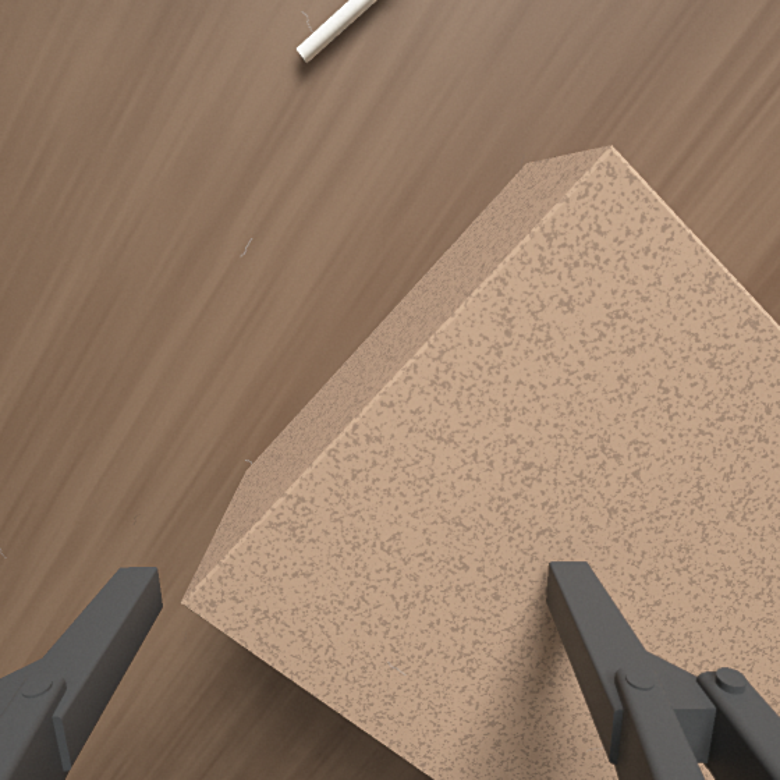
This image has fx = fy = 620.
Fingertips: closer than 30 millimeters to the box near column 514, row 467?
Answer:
nope
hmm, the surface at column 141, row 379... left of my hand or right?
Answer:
left
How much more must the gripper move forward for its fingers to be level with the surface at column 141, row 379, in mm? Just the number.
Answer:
75
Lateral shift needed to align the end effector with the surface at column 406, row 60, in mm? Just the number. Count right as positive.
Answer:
13
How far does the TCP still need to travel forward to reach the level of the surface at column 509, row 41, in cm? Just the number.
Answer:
7.4
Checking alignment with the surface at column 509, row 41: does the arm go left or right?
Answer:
right
